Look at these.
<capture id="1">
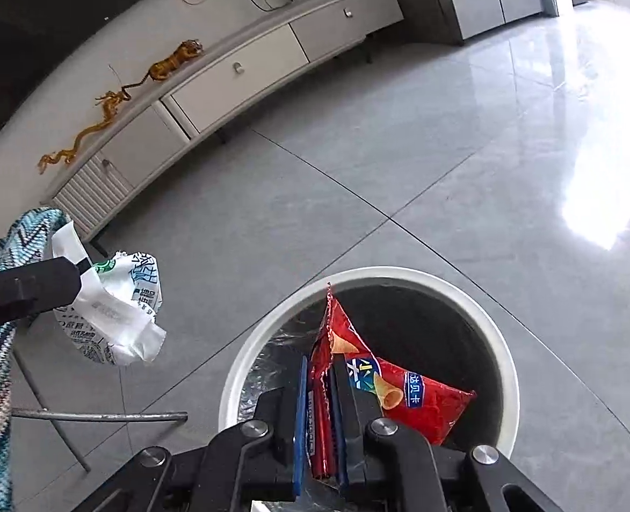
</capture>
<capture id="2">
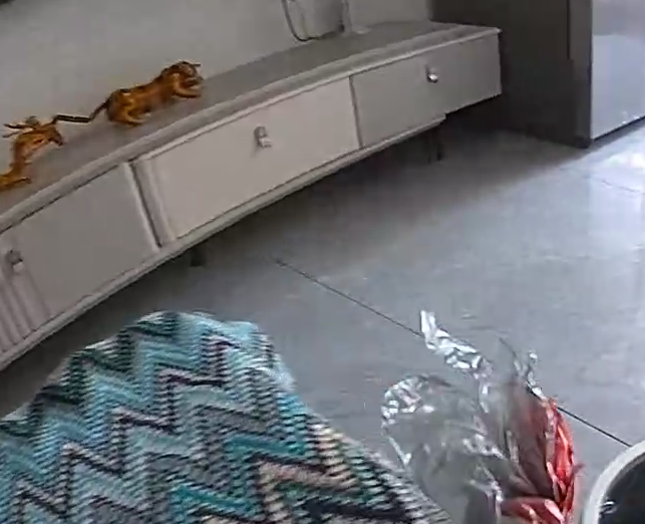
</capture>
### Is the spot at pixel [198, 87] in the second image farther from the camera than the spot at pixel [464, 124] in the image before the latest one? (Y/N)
Y

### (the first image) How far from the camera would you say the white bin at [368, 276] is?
30.7 centimeters

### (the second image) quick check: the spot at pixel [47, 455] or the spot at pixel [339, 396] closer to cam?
The spot at pixel [47, 455]

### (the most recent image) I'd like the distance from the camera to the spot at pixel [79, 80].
143.3 centimeters

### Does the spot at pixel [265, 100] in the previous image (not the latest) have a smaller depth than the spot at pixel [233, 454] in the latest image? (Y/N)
N

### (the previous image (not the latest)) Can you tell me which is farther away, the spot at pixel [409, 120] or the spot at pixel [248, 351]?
The spot at pixel [409, 120]

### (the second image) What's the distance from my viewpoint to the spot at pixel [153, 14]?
150.3 centimeters

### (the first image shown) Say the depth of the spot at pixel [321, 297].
31.9 centimeters

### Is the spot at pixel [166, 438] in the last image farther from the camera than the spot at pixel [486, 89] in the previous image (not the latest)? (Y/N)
N

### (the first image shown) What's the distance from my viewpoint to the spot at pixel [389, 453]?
6.9 centimeters

